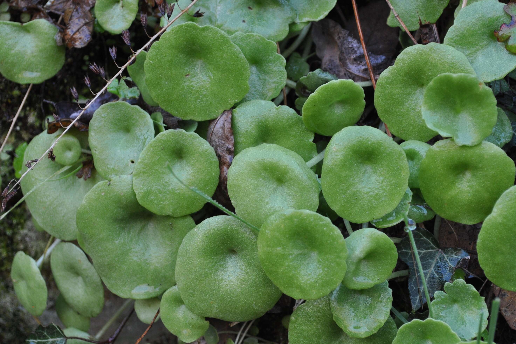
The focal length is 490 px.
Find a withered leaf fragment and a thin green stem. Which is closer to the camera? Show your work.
Withered leaf fragment: at (223, 152), depth ≈ 21.2 cm
Thin green stem: at (212, 200), depth ≈ 18.4 cm
Compare the depths: 18.4 < 21.2
Answer: thin green stem
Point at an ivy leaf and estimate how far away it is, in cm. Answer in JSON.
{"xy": [430, 263], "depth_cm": 20.3}
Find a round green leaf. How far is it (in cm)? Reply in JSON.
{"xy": [129, 240], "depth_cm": 22.0}
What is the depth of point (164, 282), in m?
0.218
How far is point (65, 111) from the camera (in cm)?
24.1
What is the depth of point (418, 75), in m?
0.195
